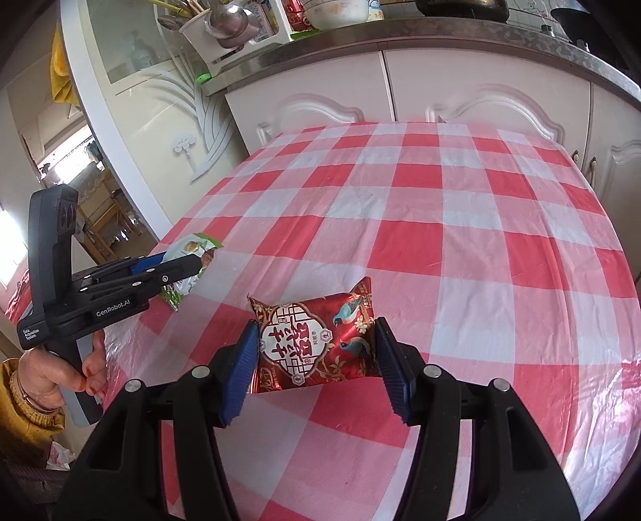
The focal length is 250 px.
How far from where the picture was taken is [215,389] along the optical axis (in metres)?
0.070

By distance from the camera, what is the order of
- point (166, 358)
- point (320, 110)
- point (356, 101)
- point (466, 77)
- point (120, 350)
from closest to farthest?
point (166, 358), point (120, 350), point (466, 77), point (356, 101), point (320, 110)

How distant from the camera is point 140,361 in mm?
176

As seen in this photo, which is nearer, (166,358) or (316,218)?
(166,358)

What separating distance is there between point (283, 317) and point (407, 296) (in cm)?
8.6

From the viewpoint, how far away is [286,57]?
349mm

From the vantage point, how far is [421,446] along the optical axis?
0.045 meters

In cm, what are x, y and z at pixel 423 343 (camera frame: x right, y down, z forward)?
(6.2, 4.8, 12.9)

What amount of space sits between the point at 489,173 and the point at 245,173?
368 mm

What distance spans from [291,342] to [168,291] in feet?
0.439

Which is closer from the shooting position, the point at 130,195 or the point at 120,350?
the point at 120,350

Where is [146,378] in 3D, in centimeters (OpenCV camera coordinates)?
(-15.3, 10.5, 16.1)

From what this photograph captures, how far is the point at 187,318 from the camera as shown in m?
0.198

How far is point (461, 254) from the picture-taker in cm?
16.1

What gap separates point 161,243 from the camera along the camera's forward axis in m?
0.317

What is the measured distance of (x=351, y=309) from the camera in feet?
0.369

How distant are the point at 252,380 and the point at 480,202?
0.771 feet

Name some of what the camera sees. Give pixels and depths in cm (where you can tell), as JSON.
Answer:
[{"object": "green wrapper", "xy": [192, 249], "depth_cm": 19.6}, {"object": "glass-fronted cupboard", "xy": [132, 80]}, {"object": "table", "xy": [440, 209], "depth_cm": 19.9}, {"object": "red foil snack packet", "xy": [316, 341], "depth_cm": 10.8}]
